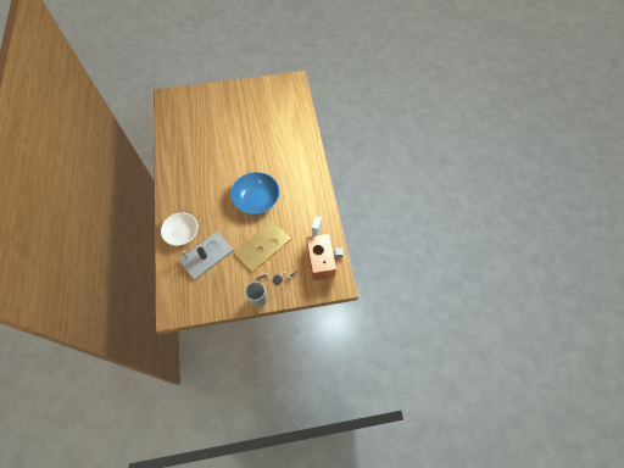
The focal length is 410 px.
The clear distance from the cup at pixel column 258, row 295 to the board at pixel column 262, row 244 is 5.8 cm.
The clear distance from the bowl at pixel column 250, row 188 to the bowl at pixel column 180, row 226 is 12.1 cm.
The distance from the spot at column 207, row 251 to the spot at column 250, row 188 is 25.0 cm.
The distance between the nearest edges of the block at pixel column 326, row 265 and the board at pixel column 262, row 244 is 5.1 cm.
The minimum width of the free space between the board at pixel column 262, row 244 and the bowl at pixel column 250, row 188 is 3.4 cm.
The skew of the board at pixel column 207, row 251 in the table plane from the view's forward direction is 47 deg.
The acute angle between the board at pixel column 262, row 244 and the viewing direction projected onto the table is 45 deg.
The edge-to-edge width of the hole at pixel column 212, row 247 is 3.6 cm.
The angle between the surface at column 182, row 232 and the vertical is 89 deg.
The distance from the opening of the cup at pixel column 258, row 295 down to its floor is 7.6 cm.
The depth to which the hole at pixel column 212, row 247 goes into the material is 0.3 cm.
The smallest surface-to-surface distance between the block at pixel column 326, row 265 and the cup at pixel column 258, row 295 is 13.7 cm.
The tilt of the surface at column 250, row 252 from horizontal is 0 deg.
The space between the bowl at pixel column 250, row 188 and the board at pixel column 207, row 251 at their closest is 9.3 cm.
